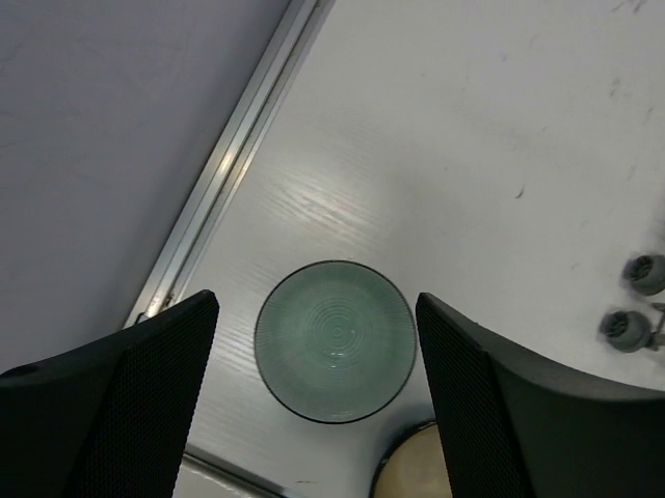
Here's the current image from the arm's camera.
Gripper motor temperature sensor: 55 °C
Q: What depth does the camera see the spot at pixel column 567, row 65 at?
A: Looking through the camera, the spot at pixel column 567, row 65 is about 36.3 cm away.
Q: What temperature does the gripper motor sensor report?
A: 55 °C
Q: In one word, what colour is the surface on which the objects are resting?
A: White
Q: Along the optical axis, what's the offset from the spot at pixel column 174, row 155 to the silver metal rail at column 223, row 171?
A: Subtracting the depth of the spot at pixel column 174, row 155 from that of the silver metal rail at column 223, row 171 gives 4.7 cm.
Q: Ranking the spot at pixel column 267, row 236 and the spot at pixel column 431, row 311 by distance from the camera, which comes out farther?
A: Looking at the spot at pixel column 267, row 236 and the spot at pixel column 431, row 311, the one further back is the spot at pixel column 267, row 236.
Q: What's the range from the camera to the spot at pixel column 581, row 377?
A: Relative to the camera, the spot at pixel column 581, row 377 sits at a depth of 7.4 cm.
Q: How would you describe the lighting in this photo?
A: Dim, with a soft reflection
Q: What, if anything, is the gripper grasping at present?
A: Nothing visible; its jaws are open
